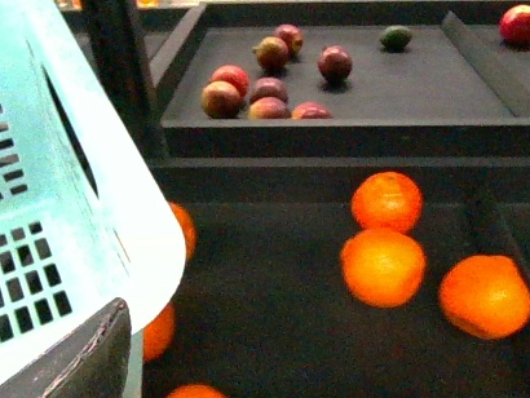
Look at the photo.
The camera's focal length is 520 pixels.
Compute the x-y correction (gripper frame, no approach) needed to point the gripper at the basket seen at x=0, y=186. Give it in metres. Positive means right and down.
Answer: [-0.25, 0.13]
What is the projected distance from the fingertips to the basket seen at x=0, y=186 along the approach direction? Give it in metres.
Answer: 0.29
